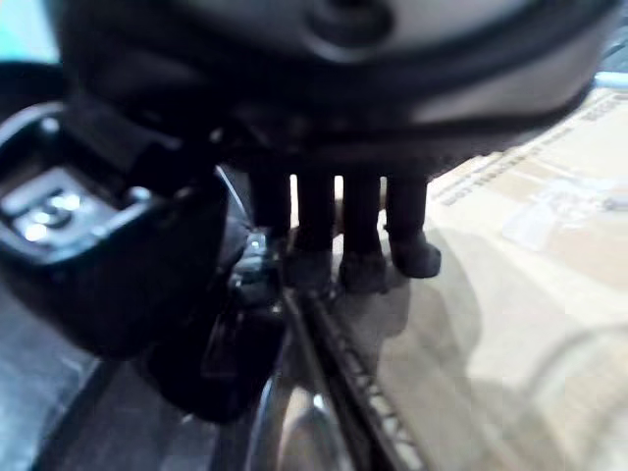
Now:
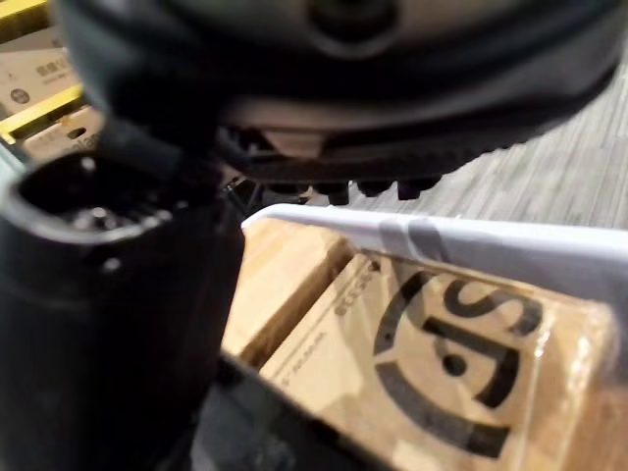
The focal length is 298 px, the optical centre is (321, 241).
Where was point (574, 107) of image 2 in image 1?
on the gripper
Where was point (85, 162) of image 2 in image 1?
moved
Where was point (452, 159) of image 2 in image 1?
on the gripper
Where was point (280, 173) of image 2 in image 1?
on the gripper
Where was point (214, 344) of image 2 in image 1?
on the gripper
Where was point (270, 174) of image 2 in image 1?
on the gripper
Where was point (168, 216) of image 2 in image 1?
moved
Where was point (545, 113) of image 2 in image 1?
on the gripper
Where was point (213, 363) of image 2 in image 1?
on the gripper
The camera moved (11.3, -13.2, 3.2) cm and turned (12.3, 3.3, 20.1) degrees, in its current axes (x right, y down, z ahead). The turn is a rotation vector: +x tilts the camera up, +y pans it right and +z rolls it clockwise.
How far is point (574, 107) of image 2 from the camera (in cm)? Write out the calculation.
Same point in image 1: it moves with the camera, so can't triangulate
Estimated depth ≈ 5.3 cm
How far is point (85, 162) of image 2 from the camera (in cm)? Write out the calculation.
Same point in image 1: it moved, so can't triangulate
Estimated depth ≈ 5.0 cm
